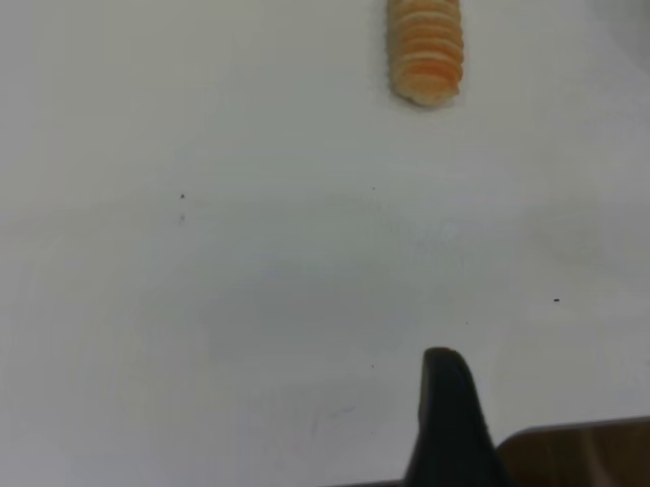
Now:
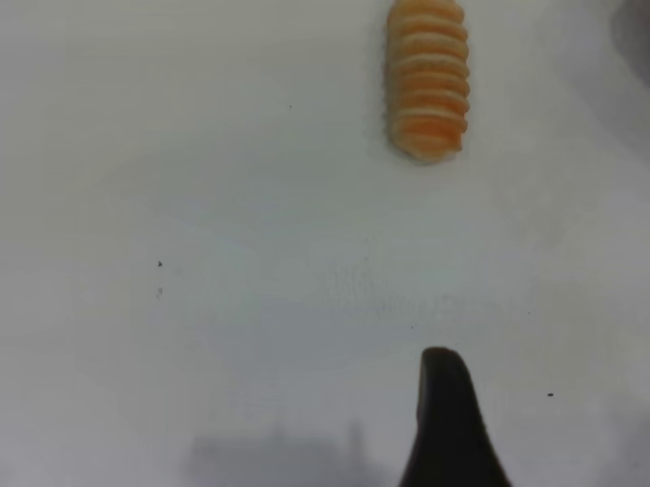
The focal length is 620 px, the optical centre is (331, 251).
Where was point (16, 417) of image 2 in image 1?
[43, 327]
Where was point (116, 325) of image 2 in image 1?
[140, 247]
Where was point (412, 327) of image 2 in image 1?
[420, 245]
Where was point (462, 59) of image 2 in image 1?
[455, 18]
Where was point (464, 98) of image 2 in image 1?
[459, 48]
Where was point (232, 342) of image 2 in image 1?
[248, 260]
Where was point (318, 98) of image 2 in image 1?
[326, 61]
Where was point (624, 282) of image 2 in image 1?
[621, 203]
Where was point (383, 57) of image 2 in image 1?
[384, 28]
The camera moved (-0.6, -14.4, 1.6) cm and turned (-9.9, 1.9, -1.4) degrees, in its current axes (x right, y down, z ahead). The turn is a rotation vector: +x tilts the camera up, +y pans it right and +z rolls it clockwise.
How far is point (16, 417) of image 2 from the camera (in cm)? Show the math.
Match in image 1: (43, 327)
Lens distortion: small
With the camera's turn undone = (43, 327) rotated by (9.9, -1.9, 1.4) degrees = (19, 212)
Disparity in y = 212 - 417 = -205 px
Pixels from centre = 212 - 251 = -39 px
Depth = (focal length * move down - pixels from centre * move ahead) / disparity = (620 * (-14.4) - (-39) * 1.6) / (-205) = (-8928 - (-62.4)) / (-205) = -8865.6 / (-205) = 43.2 cm
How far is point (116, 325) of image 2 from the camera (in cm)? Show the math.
Match in image 1: (140, 247)
Lens distortion: small
With the camera's turn undone = (140, 247) rotated by (9.9, -1.9, 1.4) degrees = (115, 133)
Disparity in y = 133 - 325 = -192 px
Pixels from centre = 133 - 251 = -118 px
Depth = (focal length * move down - pixels from centre * move ahead) / disparity = (620 * (-14.4) - (-118) * 1.6) / (-192) = (-8928 - (-188.8)) / (-192) = -8739.2 / (-192) = 45.5 cm
